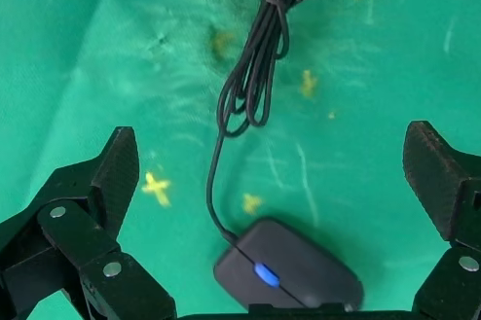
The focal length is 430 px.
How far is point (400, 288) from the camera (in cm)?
28.9
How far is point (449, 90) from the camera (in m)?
0.239
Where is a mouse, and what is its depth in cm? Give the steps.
Position in the image: (287, 265)
Edge pixels: (217, 261), (345, 265)
Span in the image = sqrt((345 - 217)^2 + (265 - 261)^2) = 128 px
Physical span: about 7.8 cm
Depth = focal length * physical span / span in the image = 430 * 7.8 / 128 = 26.2 cm
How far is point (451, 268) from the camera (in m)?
0.079
